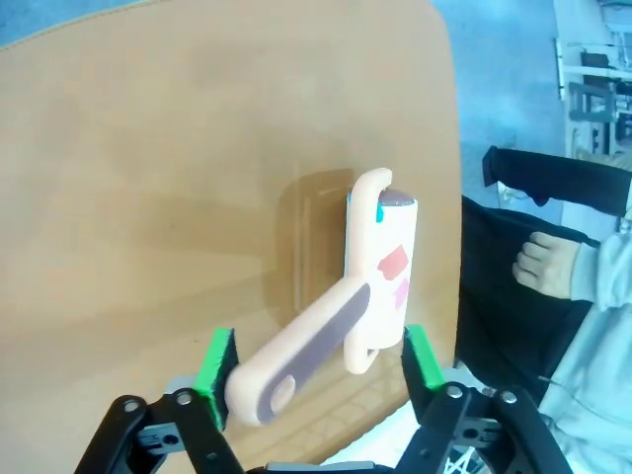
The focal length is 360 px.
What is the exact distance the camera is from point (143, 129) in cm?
15.6

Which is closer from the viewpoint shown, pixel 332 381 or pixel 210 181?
pixel 210 181

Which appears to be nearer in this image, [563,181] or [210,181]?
[210,181]

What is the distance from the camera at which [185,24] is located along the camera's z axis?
149 mm

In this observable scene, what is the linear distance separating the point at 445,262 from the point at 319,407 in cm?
17.6

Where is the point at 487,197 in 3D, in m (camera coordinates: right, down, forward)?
(0.927, -0.249, 1.757)

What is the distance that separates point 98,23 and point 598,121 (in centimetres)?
360.7

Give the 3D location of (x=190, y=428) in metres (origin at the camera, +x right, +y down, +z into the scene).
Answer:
(-0.034, 0.050, 0.085)

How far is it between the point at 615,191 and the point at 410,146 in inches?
55.12

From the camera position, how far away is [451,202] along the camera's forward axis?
0.30m

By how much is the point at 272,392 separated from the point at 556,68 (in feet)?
9.45

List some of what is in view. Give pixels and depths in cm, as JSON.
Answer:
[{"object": "lint roller", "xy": [380, 268], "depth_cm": 20.8}, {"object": "table", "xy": [149, 148], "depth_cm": 16.1}]

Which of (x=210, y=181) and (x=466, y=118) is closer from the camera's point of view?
(x=210, y=181)

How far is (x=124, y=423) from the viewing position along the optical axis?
0.08 metres

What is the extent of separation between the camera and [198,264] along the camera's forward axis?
193mm

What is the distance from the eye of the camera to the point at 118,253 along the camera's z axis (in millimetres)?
166

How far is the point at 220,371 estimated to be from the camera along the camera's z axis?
0.12m

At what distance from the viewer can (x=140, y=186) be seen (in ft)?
0.54
